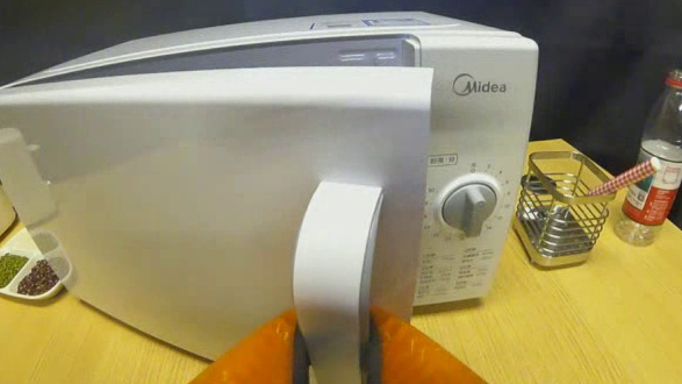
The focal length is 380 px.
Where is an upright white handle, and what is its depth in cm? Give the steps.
Location: (337, 274)
Endpoints: (293, 294), (370, 300)
Span in pixels = √((370 - 293)² + (300 - 294)²) = 77 px
True span ≈ 2.3 cm
Depth = focal length · true span / span in pixels = 380 · 2.3 / 77 = 11.4 cm
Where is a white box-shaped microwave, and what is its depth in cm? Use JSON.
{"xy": [480, 111], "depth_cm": 20.2}
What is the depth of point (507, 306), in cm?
28.8
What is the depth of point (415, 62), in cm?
18.7
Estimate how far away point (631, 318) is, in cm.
23.8
